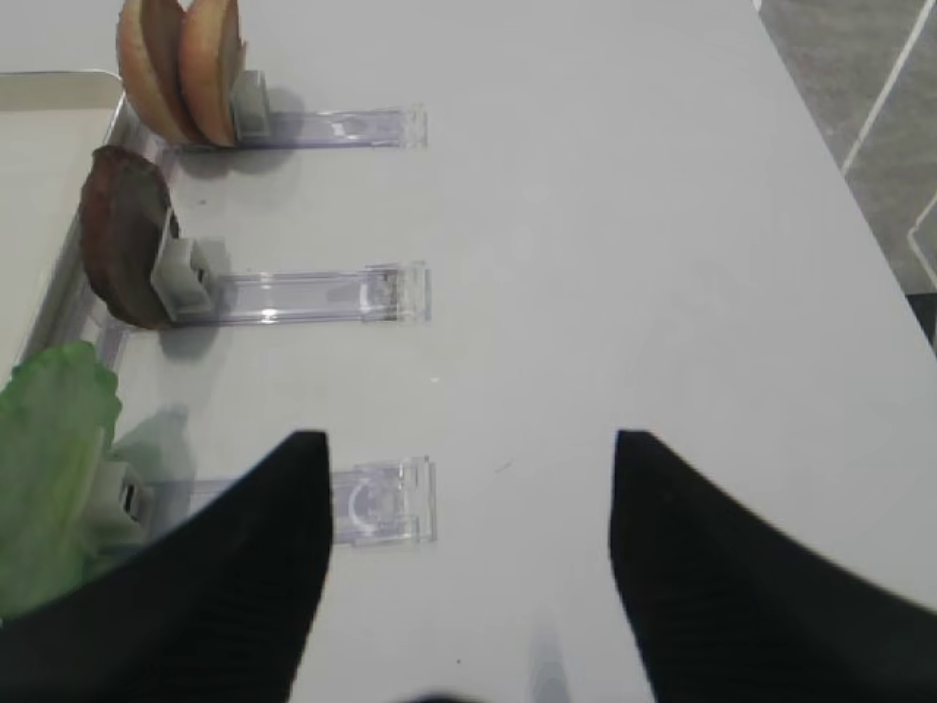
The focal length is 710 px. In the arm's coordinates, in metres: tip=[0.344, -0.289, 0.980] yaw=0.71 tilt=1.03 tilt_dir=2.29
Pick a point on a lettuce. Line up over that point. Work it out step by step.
Lettuce: at (51, 469)
Going straight down, the gripper lands: below the image
Gap right in the image ≈ -0.156 m
Gap up in the image ≈ 0.067 m
Image right, in the arm's axes = (cos(yaw), sin(yaw)) = (cos(0.71), sin(0.71)) = (0.758, 0.652)
Image up, in the arm's axes = (-sin(yaw), cos(yaw)) = (-0.652, 0.758)
Move = gap right × image right + gap up × image up = -0.156 × (0.758, 0.652) + 0.067 × (-0.652, 0.758) = (-0.162, -0.051) m
New position = tip + move = (0.344, -0.289) + (-0.162, -0.051) = (0.182, -0.340) m
Length of the move = √((-0.162)² + (-0.051)²) = 0.170 m
Lined up before the move (within 0.02 m)? 0.170 ≥ 0.02, so no
